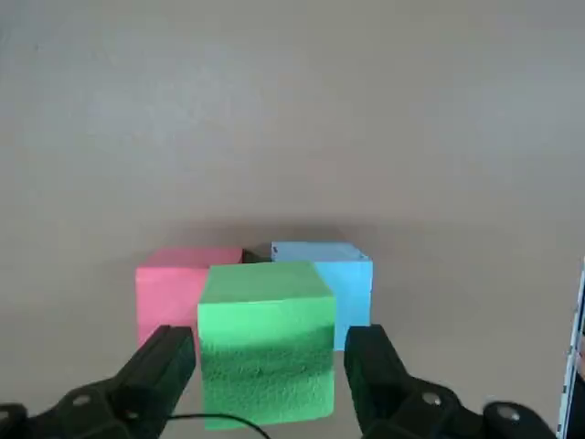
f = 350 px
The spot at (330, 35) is 0.0 cm above the table.
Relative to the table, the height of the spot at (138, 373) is 16.5 cm.
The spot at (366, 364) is 16.8 cm above the table.
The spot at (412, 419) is 19.3 cm above the table.
